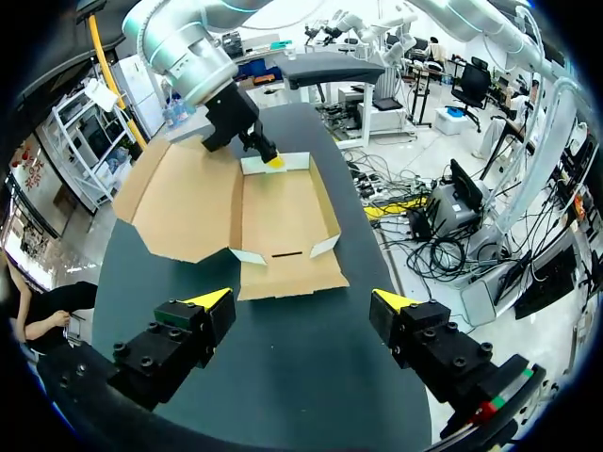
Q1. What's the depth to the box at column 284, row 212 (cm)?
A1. 33.6 cm, roughly.

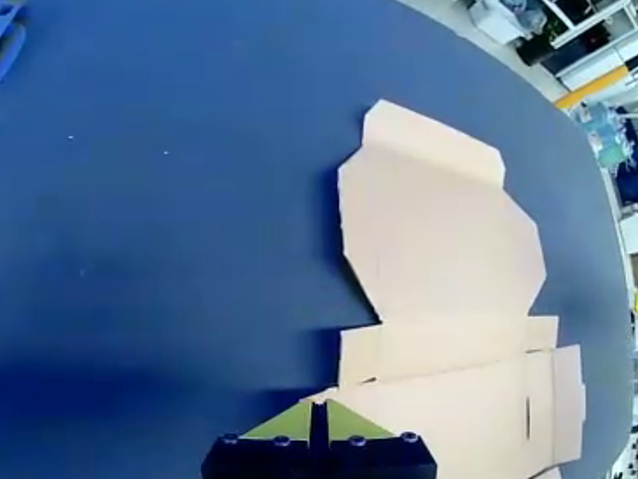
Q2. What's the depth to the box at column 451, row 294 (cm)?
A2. 27.9 cm, roughly.

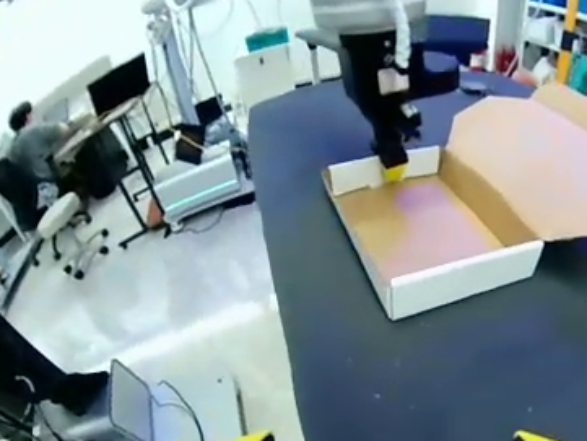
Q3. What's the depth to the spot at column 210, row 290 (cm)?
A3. 144.8 cm, roughly.

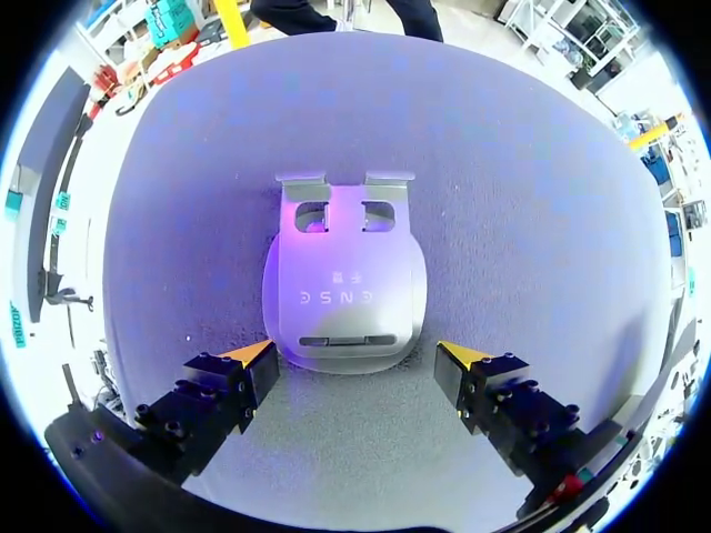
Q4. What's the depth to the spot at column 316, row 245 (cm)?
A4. 9.9 cm, roughly.

